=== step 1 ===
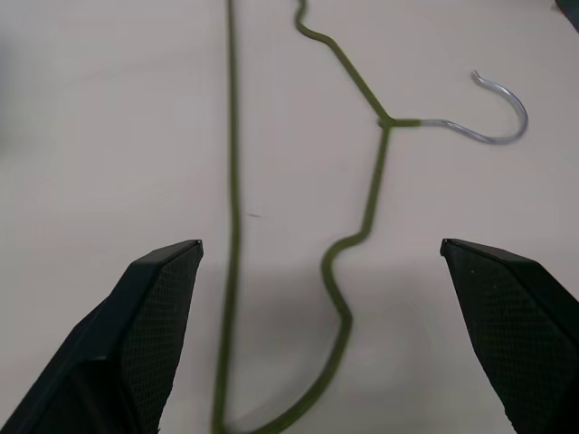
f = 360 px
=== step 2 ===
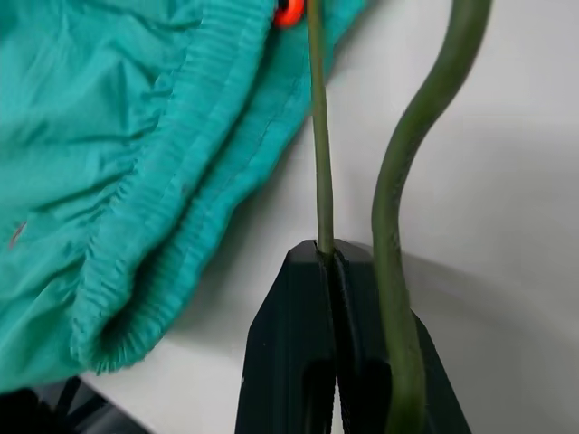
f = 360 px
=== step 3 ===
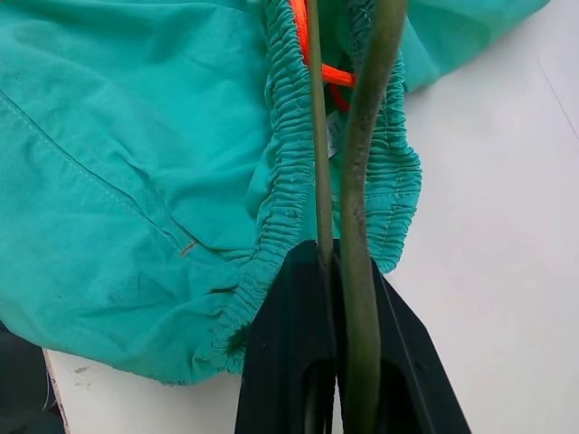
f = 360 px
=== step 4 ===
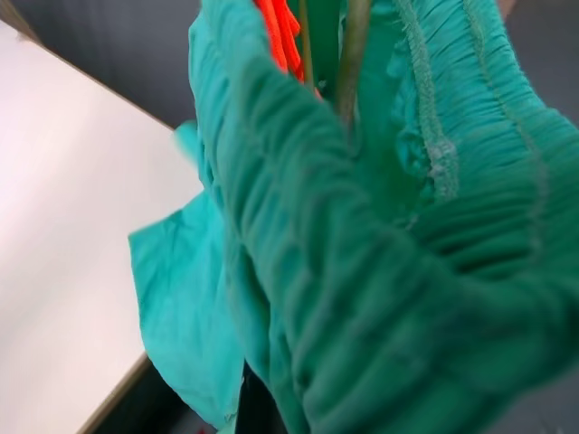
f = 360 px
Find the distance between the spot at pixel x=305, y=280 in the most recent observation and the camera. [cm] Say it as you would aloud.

seven centimetres

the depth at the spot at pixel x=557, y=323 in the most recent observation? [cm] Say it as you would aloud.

seven centimetres

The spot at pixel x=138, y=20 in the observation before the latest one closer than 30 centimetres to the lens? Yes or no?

yes

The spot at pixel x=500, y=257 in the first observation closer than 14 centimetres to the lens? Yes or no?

yes

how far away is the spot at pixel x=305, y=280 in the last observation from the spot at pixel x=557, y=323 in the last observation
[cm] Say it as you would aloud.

five centimetres

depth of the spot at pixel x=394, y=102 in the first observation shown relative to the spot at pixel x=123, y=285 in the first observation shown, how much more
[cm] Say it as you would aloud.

thirteen centimetres

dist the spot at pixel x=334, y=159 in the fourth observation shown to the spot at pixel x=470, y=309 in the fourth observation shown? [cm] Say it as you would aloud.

four centimetres

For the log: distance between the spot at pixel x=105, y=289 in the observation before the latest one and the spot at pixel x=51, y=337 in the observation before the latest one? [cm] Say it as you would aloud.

two centimetres

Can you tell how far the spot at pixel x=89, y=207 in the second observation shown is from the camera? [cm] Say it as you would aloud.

ten centimetres

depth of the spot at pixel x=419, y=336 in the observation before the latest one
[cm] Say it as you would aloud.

seven centimetres

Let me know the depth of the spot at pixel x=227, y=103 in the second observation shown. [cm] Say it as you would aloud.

nine centimetres

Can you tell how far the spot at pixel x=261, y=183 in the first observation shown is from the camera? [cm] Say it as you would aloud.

sixteen centimetres

